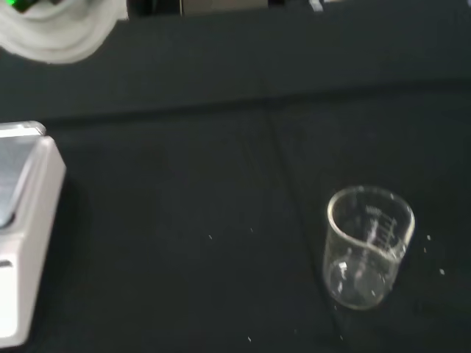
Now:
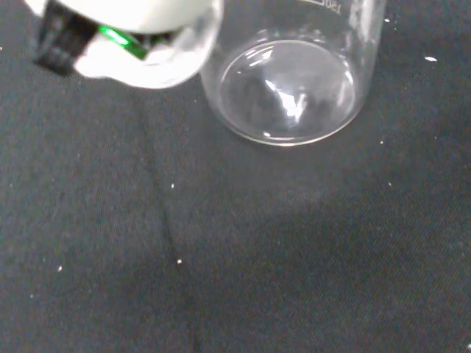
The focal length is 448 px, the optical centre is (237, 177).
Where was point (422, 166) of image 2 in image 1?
[432, 321]
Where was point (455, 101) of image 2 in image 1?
[448, 295]
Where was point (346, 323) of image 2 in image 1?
out of view
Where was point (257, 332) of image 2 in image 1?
out of view
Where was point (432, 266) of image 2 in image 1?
out of view
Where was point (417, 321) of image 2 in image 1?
out of view
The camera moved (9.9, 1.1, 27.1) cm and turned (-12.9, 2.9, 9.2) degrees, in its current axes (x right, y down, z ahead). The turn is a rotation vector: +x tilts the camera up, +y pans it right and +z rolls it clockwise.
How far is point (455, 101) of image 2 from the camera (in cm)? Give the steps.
In image 1: (448, 295)
Lens distortion: small
Corrected for the turn = (448, 295) rotated by (12.9, -2.9, -9.2) degrees = (424, 159)
Disparity in y = 159 - 101 = 58 px
Pixels from centre = 159 - 177 = -18 px
Depth = (focal length · move down - pixels from centre · move ahead) / disparity = (448 · 1.1 - (-18) · 27.1) / 58 = (492.8 - (-487.8)) / 58 = 980.6 / 58 = 16.9 cm
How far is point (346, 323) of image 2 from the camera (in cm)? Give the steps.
In image 1: out of view, so can't triangulate
Depth ≈ 13.7 cm
